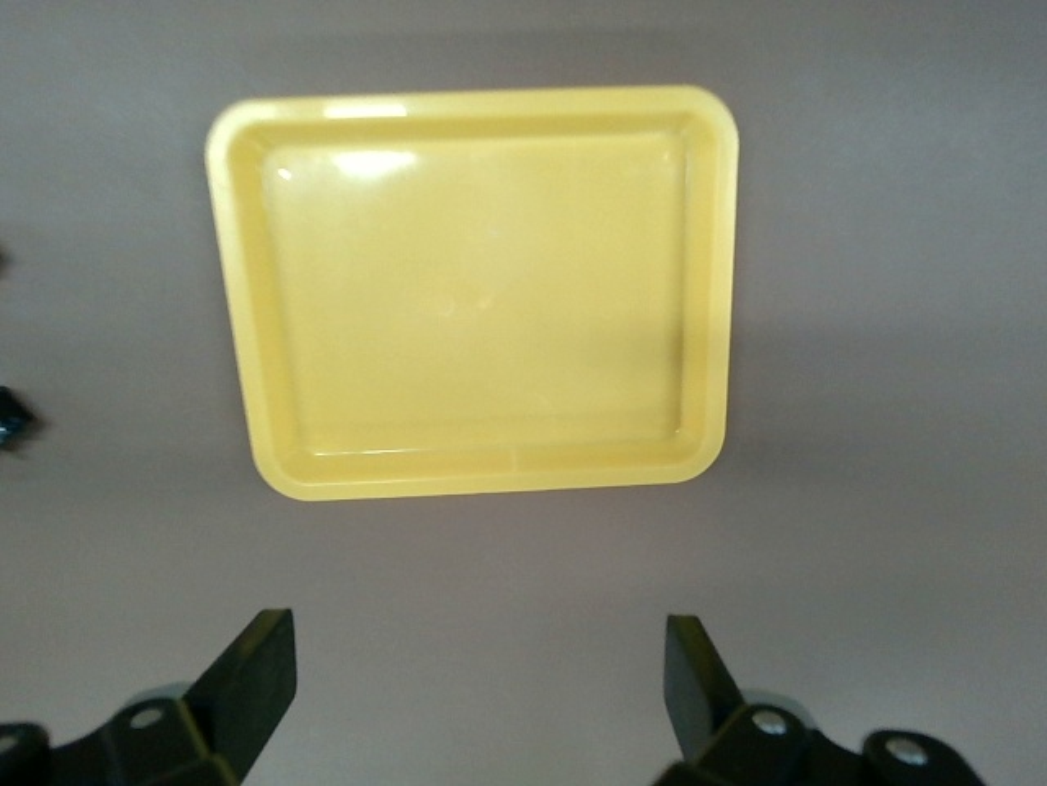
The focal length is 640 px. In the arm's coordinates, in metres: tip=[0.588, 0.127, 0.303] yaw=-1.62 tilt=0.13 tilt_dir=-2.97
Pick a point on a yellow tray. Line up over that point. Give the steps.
Yellow tray: pixel (478, 311)
Spot straight below the gripper: (496, 377)
Offset right in the image ~ -0.011 m
Offset up in the image ~ 0.048 m
Image right, in the arm's axes = (cos(yaw), sin(yaw)) = (cos(-1.62), sin(-1.62)) = (-0.049, -0.999)
Image up, in the arm's axes = (-sin(yaw), cos(yaw)) = (0.999, -0.049)
Move = offset right * image right + offset up * image up = -0.011 * (-0.049, -0.999) + 0.048 * (0.999, -0.049) = (0.048, 0.009) m
Goal = tip + move = (0.588, 0.127) + (0.048, 0.009) = (0.636, 0.136) m
Distance to move = sqrt(0.048**2 + 0.009**2) = 0.049 m
Lined up already (within 0.02 m)? 0.049 >= 0.02, so no
